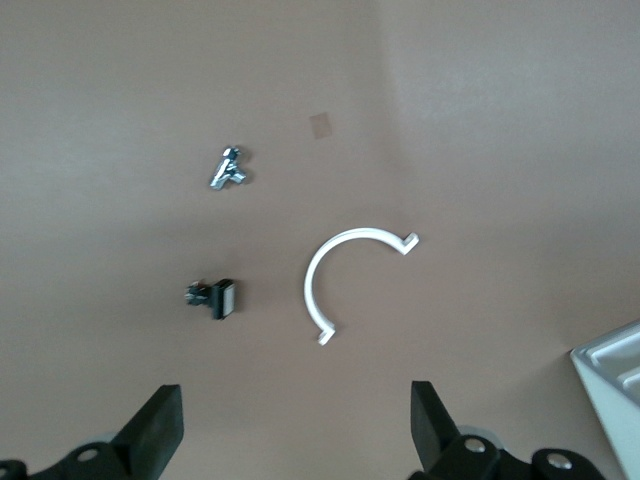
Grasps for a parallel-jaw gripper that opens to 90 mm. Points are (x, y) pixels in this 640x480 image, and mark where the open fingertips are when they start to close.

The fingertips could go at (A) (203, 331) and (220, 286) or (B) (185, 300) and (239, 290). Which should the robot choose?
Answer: B

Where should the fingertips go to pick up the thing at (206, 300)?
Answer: [[214, 267], [216, 324]]

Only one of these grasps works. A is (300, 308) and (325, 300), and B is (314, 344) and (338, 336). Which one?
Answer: A

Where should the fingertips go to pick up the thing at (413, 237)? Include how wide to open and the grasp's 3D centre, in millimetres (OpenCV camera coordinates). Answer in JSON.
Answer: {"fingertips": [[313, 244], [330, 258]], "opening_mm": 30, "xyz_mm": [-2, 9, 533]}

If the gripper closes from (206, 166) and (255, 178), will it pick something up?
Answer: Yes

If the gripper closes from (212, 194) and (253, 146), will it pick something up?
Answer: No

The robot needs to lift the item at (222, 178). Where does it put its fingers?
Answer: [[213, 161], [252, 181]]

